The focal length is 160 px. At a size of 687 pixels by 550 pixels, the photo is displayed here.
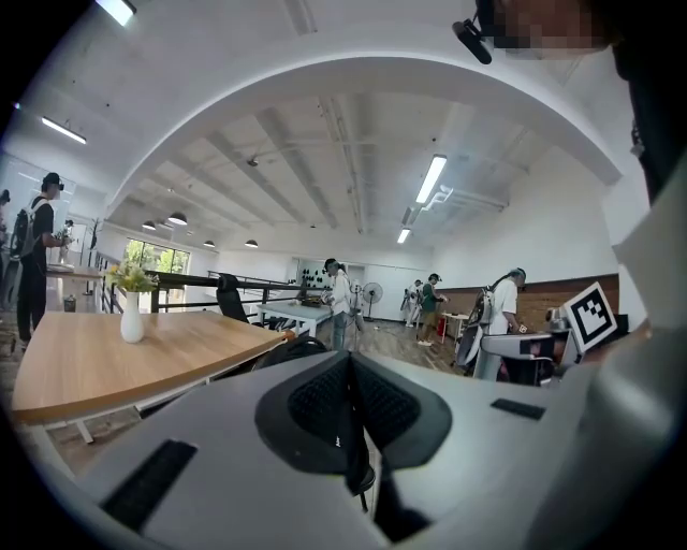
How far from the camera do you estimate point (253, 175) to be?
12.249 feet

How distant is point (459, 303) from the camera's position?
3.745 meters

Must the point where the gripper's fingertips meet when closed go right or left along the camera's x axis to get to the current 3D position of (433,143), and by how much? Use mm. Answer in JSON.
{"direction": "right", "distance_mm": 1402}

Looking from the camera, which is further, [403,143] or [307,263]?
[307,263]

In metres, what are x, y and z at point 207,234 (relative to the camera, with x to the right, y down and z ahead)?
(-7.017, -2.053, 6.814)

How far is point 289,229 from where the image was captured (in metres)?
6.750

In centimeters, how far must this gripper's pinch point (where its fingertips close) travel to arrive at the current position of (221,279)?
160.9

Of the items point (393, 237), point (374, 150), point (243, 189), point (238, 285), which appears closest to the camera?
point (238, 285)

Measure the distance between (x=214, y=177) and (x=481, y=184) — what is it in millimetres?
6836

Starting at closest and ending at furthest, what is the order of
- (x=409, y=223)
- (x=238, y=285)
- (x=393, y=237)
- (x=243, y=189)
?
(x=238, y=285), (x=409, y=223), (x=243, y=189), (x=393, y=237)

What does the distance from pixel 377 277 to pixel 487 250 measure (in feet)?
12.715

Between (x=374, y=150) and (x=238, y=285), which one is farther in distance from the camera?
(x=374, y=150)

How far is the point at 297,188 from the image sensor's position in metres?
4.458

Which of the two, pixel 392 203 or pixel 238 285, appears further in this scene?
pixel 392 203

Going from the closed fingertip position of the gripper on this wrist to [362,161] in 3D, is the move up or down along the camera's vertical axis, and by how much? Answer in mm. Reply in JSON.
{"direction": "up", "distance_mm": 2275}

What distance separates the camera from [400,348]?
3047mm

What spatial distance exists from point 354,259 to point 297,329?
4.007 m

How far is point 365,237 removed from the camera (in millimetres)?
6389

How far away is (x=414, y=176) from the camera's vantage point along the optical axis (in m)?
2.919

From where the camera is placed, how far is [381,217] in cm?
514.0

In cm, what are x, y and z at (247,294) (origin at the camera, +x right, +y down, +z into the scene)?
(-443.2, 93.0, 678.9)

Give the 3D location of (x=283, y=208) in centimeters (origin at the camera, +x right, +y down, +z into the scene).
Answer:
(-219.3, -238.9, 548.4)

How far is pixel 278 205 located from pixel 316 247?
217.8cm

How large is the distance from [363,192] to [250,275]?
5685 millimetres

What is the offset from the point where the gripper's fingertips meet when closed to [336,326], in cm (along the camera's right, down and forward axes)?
(-11.5, 65.4, 206.3)

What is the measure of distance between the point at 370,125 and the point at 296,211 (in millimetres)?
4732

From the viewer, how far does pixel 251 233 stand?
687.4 cm
